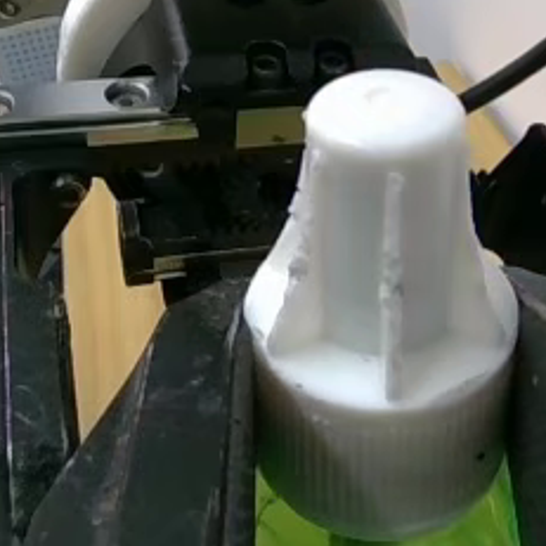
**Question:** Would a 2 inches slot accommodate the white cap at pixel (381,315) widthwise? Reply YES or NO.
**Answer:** YES

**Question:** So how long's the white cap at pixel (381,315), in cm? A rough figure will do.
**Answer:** Maybe 4 centimetres.

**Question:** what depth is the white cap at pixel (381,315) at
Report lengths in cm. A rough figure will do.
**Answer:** About 8 centimetres.

